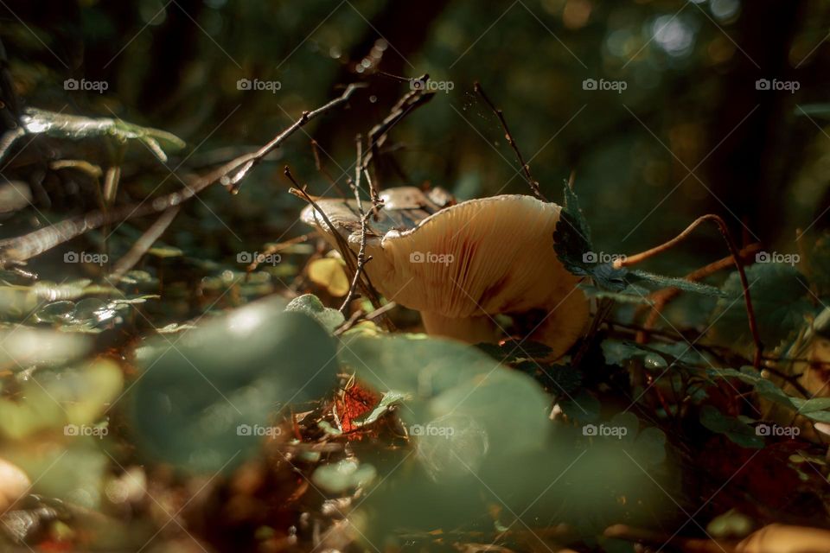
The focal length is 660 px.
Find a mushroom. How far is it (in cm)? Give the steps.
Position in the image: (465, 262)
Edge pixels: (307, 207), (587, 306)
Size in pixels = sqrt((587 - 307)^2 + (306 - 207)^2) = 297 px
Physical size ≈ 8.8 cm
Distance = focal length * physical size / size in pixels = 660 * 8.8 / 297 = 19.6 cm
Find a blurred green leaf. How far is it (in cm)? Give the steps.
Position in the image: (228, 384)
Edge pixels: (137, 434), (323, 330)
Size in pixels = sqrt((323 - 137)^2 + (434 - 330)^2) = 213 px
Physical size ≈ 4.6 cm
Distance = focal length * physical size / size in pixels = 660 * 4.6 / 213 = 14.3 cm
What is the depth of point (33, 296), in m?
0.181
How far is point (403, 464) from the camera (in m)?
0.162
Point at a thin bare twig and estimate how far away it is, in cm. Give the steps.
Position in the image: (363, 228)
Edge pixels: (344, 314), (361, 136)
Size in pixels = sqrt((361 - 344)^2 + (314 - 136)^2) = 179 px
Physical size ≈ 4.9 cm
Distance = focal length * physical size / size in pixels = 660 * 4.9 / 179 = 18.1 cm
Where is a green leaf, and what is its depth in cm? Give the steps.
Position in the image: (451, 384)
Edge pixels: (342, 345), (546, 421)
Size in pixels = sqrt((546 - 342)^2 + (421 - 345)^2) = 218 px
Physical size ≈ 5.4 cm
Distance = focal length * physical size / size in pixels = 660 * 5.4 / 218 = 16.3 cm
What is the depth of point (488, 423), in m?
0.156
